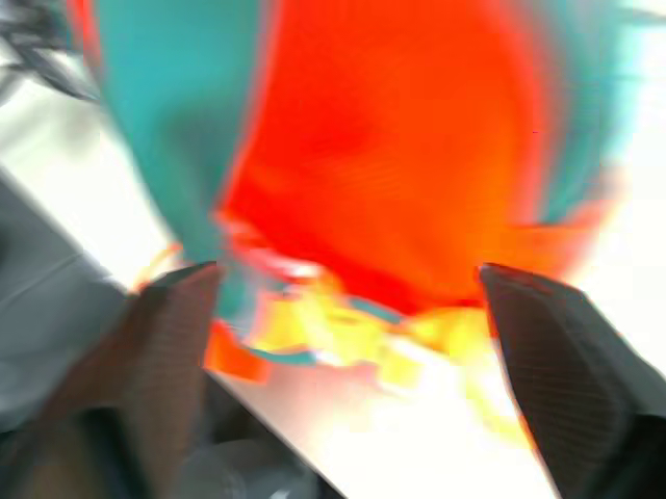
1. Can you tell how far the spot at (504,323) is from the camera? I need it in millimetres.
88
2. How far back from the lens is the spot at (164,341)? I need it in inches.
2.7
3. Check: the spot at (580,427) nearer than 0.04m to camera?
No.
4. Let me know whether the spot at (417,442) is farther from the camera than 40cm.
No.
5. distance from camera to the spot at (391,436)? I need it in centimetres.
22.0
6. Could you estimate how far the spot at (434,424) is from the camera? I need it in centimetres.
21.5
